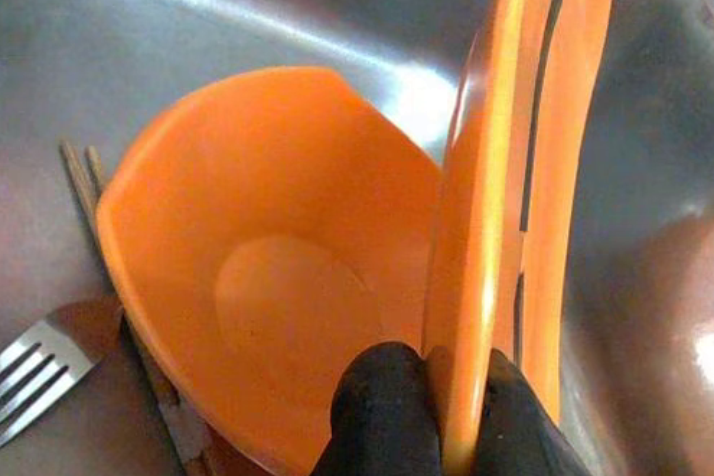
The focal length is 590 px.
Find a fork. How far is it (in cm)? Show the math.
Pixel: (58, 351)
Edges: (15, 340), (64, 393)
Apparent size = sqrt((64 - 15)^2 + (393 - 340)^2) = 72 px
Actual size: about 2.2 cm
Distance = focal length * actual size / apparent size = 590 * 2.2 / 72 = 18.0 cm
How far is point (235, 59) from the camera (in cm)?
28.8
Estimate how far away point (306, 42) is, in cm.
31.4
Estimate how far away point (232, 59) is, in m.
0.29
